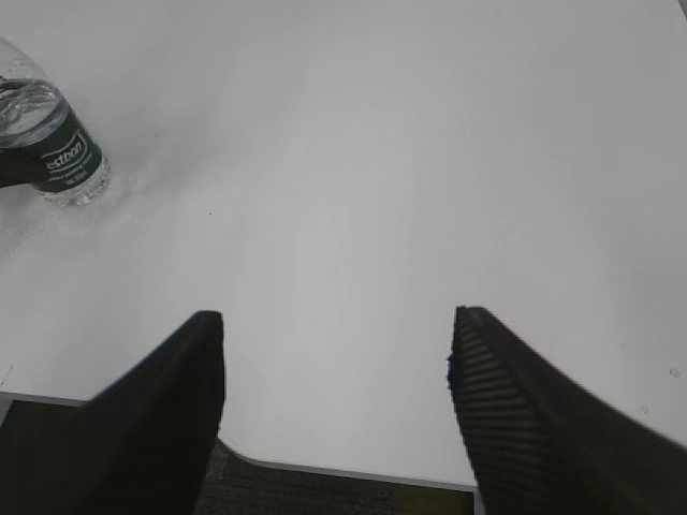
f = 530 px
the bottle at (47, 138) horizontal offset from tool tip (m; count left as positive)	+0.20
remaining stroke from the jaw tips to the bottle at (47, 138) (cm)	26
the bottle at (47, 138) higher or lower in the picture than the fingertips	higher
